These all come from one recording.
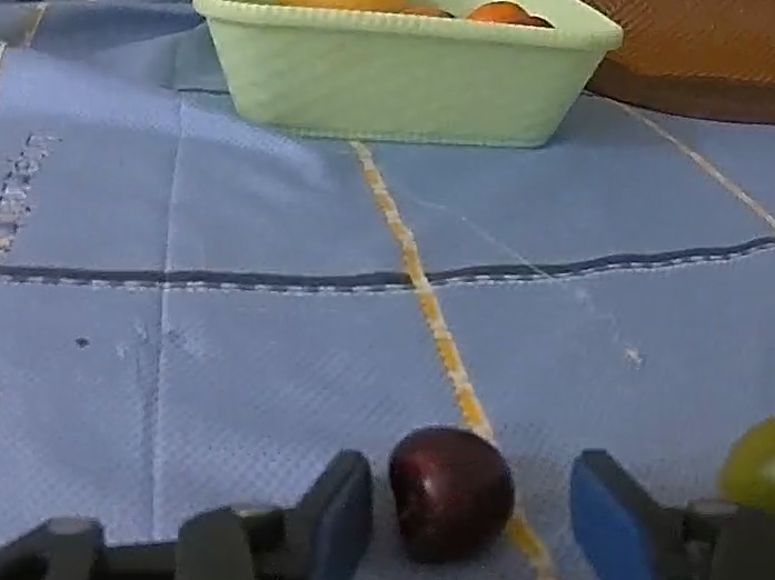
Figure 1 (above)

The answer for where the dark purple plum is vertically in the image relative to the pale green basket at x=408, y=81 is down.
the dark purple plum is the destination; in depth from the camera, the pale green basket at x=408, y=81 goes closer
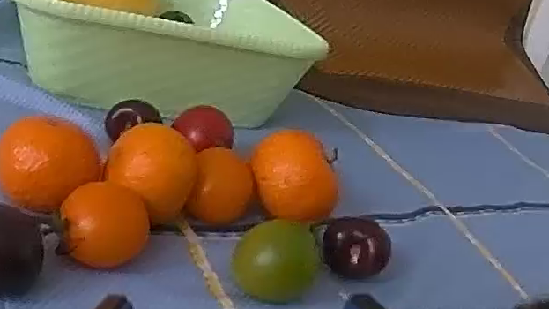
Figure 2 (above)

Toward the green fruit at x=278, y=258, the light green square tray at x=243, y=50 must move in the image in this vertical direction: down.
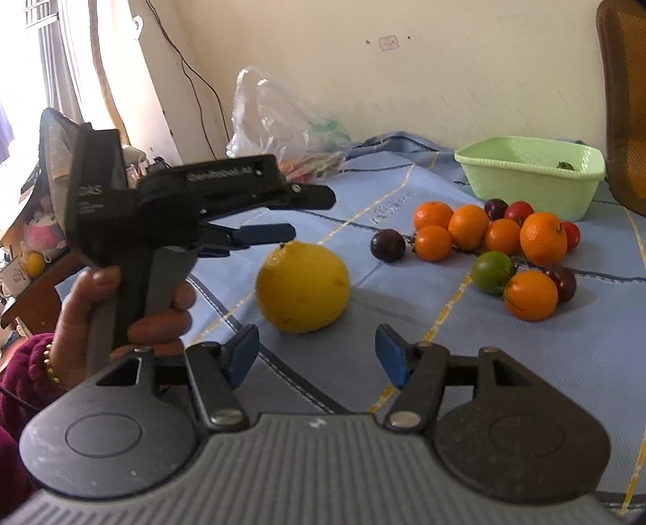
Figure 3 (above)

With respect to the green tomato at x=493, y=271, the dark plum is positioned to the left in the frame.
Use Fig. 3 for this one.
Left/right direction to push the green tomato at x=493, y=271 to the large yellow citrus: left.
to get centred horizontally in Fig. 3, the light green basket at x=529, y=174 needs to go left.
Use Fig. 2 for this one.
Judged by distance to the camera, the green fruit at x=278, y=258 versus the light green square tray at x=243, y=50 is closer.
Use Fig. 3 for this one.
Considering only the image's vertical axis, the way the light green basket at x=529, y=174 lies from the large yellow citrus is up.
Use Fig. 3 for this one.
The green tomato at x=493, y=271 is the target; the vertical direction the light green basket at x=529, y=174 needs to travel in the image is down.
